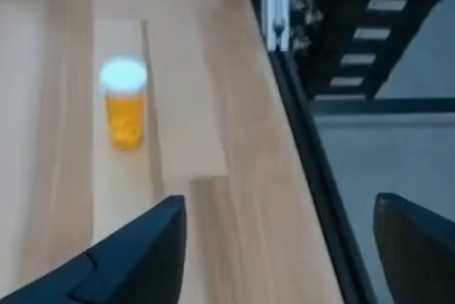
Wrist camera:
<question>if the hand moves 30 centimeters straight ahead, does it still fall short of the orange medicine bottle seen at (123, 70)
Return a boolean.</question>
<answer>false</answer>
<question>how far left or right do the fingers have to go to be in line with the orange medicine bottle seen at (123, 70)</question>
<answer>7.9 centimeters left</answer>
